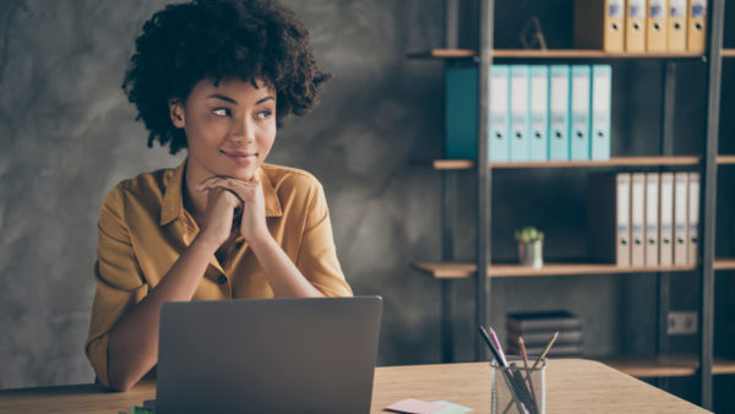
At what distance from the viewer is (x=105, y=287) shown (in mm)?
1628

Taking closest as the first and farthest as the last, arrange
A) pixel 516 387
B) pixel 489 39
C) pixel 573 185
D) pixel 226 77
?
pixel 516 387 → pixel 226 77 → pixel 489 39 → pixel 573 185

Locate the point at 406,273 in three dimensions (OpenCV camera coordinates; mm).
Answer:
(160, 276, 3164)

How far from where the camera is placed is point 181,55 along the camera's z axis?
169 cm

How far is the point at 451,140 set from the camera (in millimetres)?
2910

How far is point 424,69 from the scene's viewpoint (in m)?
3.11

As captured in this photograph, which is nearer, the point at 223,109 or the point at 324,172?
the point at 223,109

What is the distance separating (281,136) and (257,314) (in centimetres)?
204

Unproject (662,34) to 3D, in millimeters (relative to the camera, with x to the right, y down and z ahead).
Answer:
(1093, -639, 2838)

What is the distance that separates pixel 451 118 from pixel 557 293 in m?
0.94

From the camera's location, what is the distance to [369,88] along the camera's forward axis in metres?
3.08

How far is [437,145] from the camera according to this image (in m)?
3.15

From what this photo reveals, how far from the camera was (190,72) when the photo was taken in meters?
1.70

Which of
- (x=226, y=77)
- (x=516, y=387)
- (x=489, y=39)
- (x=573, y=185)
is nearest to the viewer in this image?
(x=516, y=387)

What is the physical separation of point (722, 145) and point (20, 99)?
2.83m

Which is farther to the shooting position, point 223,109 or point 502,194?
point 502,194

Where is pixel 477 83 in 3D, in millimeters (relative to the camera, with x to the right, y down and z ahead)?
(403, -452, 2809)

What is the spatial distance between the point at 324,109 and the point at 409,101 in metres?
0.35

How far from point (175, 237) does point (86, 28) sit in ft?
4.68

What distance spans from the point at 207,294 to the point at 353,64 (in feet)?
5.07

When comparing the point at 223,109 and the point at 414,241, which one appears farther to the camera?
the point at 414,241

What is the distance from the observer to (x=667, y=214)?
9.55ft

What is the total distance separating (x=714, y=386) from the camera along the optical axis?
3309 millimetres
